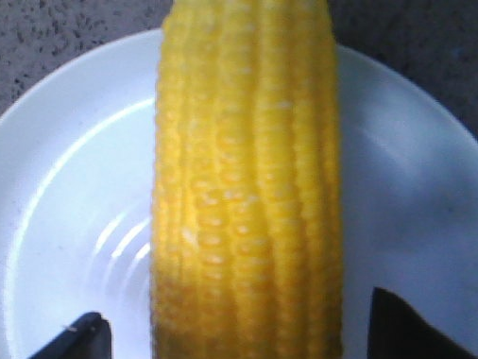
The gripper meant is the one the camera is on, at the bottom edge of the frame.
Is my hand nearer to the plate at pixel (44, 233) or to the corn?

The corn

